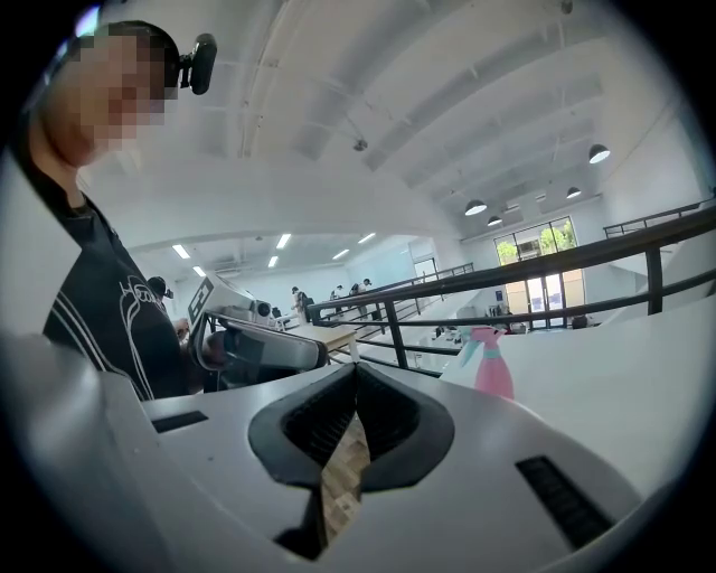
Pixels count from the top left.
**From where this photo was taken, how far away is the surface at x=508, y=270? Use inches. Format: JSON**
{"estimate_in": 23.4}

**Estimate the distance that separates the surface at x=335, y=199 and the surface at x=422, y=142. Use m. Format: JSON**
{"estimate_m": 2.422}

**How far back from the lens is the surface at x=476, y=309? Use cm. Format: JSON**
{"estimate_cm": 654.1}

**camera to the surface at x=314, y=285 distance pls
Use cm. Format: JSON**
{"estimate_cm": 766.5}

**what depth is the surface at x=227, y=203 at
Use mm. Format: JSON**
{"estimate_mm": 1967}

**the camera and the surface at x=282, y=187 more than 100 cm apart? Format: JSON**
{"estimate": true}

